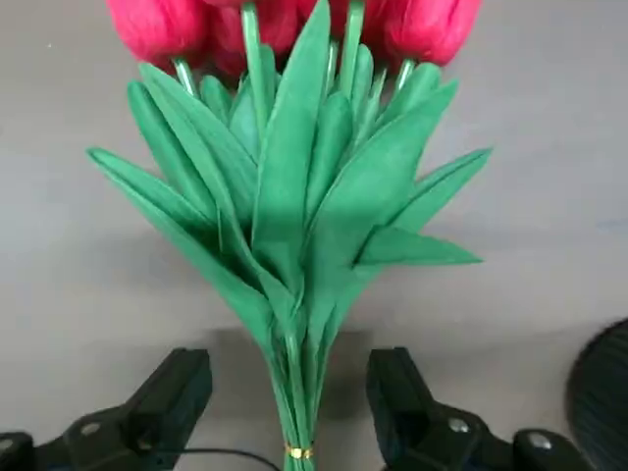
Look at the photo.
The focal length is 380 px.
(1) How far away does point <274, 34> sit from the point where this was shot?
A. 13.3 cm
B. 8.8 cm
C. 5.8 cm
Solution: A
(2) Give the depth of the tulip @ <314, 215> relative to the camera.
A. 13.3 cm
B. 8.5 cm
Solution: A
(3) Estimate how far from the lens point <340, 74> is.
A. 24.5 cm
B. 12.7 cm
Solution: B
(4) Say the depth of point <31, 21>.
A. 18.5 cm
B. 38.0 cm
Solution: A
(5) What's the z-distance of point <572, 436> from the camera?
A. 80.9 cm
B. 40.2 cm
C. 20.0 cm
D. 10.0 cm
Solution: C
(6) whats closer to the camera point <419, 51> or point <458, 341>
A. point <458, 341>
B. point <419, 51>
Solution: B
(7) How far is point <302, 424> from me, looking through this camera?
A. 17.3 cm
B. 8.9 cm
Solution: A
